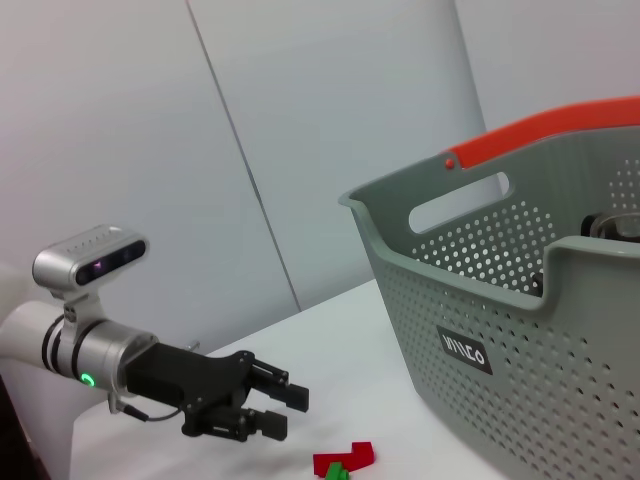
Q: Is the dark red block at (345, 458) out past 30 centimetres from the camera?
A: Yes
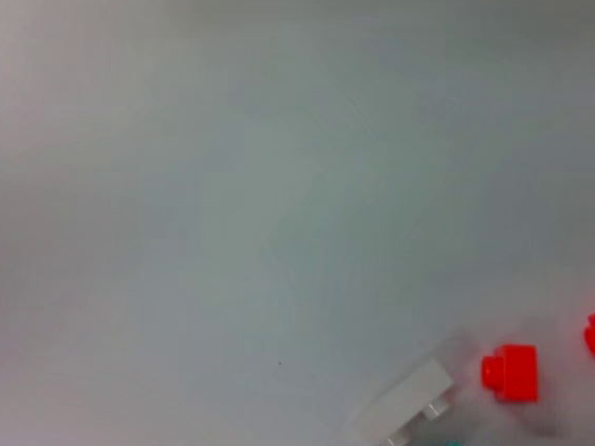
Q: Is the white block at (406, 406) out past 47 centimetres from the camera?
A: No
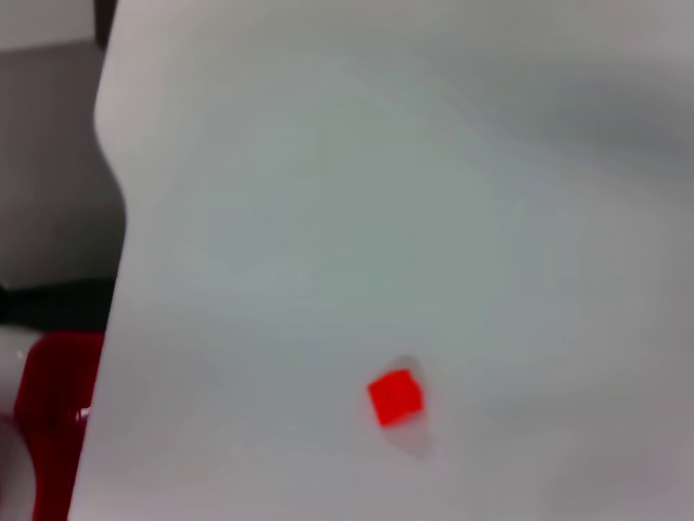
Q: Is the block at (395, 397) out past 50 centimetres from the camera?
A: No
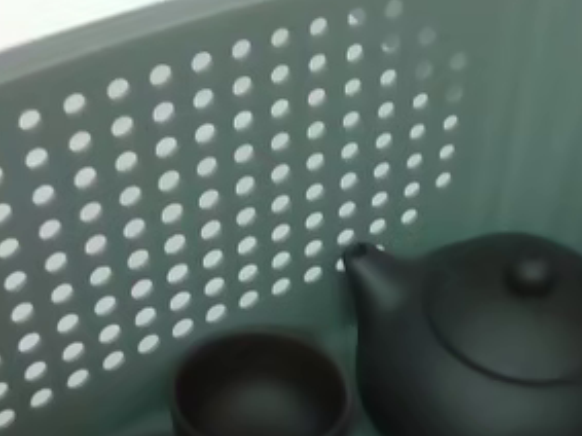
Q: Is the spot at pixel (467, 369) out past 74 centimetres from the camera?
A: No
